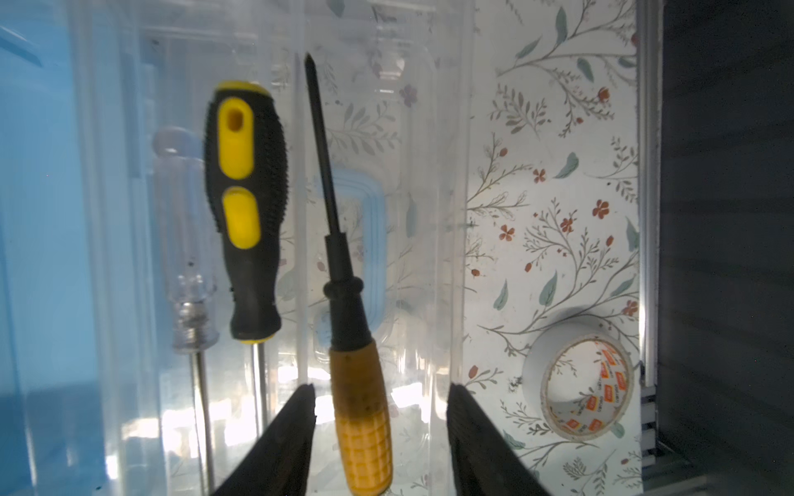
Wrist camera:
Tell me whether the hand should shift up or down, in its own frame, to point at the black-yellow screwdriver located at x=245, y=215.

Up.

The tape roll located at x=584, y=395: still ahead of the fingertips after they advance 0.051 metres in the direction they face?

Yes.

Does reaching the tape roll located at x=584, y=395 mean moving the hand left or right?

right

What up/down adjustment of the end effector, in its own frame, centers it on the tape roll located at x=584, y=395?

0.157 metres down.

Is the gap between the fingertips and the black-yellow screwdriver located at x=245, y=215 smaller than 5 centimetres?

No.

